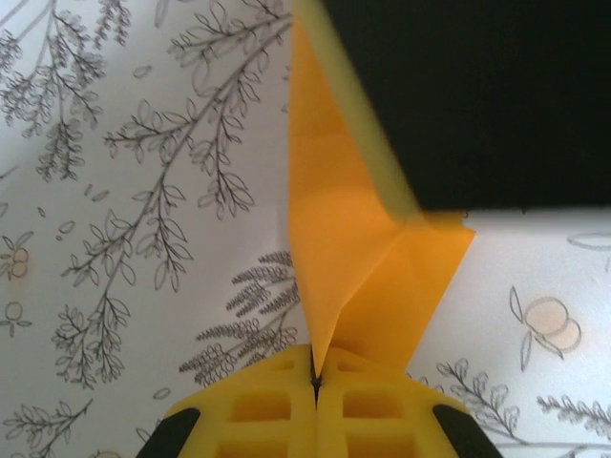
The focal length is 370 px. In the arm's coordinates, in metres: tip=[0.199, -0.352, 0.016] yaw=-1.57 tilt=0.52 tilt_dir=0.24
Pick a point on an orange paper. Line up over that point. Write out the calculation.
Orange paper: at (353, 267)
Spot straight below the gripper: (317, 362)
Offset right in the image ~ 0.010 m
Offset up in the image ~ 0.025 m
Image right, in the arm's axes = (cos(yaw), sin(yaw)) = (cos(-1.57), sin(-1.57)) = (0.001, -1.000)
Image up, in the arm's axes = (-sin(yaw), cos(yaw)) = (1.000, 0.001)
Move = offset right * image right + offset up * image up = 0.010 * (0.001, -1.000) + 0.025 * (1.000, 0.001) = (0.025, -0.010) m
Target = tip + move = (0.199, -0.352) + (0.025, -0.010) = (0.224, -0.362) m
Distance to move = sqrt(0.025**2 + (-0.010)**2) = 0.027 m
Lined up before the move (within 0.02 m)? 0.027 >= 0.02, so no
